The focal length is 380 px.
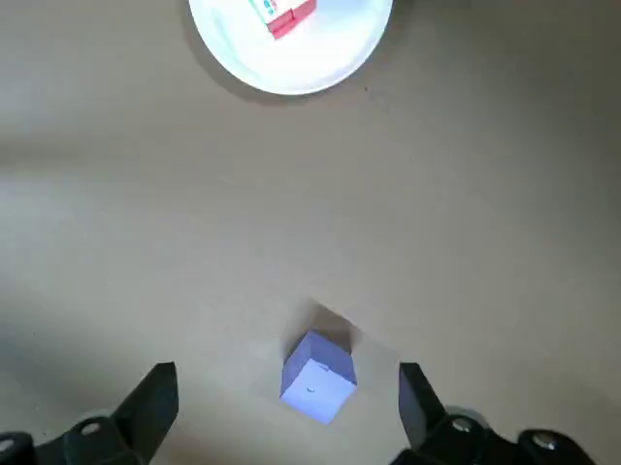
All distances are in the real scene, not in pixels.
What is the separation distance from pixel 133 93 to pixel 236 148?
0.374 feet

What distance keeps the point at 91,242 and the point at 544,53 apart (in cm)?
50.3

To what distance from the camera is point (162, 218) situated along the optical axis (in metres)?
0.402

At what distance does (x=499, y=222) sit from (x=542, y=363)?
18.7cm

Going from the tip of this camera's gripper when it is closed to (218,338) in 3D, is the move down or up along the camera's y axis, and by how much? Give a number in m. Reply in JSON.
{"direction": "down", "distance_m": 0.067}

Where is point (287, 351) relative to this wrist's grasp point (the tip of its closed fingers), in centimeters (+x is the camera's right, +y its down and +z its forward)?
(-2.0, 8.3, 28.6)

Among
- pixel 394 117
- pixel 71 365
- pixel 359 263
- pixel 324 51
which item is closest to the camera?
pixel 324 51

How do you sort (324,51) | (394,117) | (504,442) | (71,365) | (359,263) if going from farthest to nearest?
1. (71,365)
2. (359,263)
3. (394,117)
4. (324,51)
5. (504,442)

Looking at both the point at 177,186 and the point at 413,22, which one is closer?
the point at 413,22

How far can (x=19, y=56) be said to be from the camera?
0.363 meters

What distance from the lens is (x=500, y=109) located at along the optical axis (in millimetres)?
373

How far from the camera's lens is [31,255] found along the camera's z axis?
41.2cm

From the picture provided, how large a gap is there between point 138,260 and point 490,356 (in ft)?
1.378

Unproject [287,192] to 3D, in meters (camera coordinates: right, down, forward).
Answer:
(-0.025, -0.044, 0.395)

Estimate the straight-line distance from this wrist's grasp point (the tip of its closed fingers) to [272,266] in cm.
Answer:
26.3

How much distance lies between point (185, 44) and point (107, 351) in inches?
13.89

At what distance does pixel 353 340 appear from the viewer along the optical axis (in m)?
0.438

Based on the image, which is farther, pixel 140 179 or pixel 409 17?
pixel 140 179

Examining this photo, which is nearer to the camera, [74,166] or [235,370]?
[74,166]

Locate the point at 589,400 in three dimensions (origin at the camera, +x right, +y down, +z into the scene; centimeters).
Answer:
(33.8, 20.3, 45.5)

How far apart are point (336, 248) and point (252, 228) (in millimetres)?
93

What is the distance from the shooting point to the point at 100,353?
17.34 inches

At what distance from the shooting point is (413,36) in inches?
14.04

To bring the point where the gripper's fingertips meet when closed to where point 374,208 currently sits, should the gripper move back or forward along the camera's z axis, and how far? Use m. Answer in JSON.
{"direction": "forward", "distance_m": 0.243}

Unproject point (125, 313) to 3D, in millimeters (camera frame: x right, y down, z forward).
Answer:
(-214, 91, 429)

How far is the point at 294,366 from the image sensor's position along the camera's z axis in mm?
407

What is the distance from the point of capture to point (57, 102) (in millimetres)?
373
